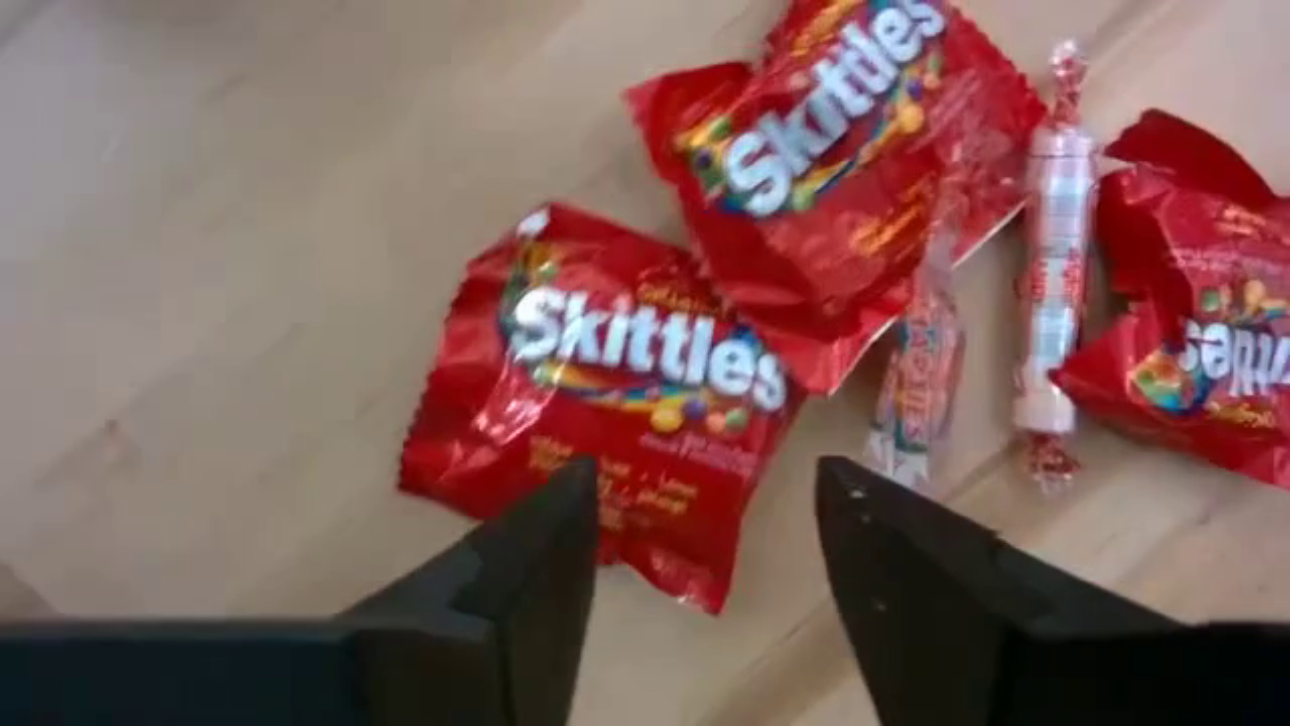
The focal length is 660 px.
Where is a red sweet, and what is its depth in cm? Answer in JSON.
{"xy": [1180, 376], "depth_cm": 12.7}
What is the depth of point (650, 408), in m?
0.127
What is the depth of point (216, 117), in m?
0.130
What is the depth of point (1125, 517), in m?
0.149
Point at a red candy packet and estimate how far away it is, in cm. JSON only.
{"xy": [601, 364], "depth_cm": 12.7}
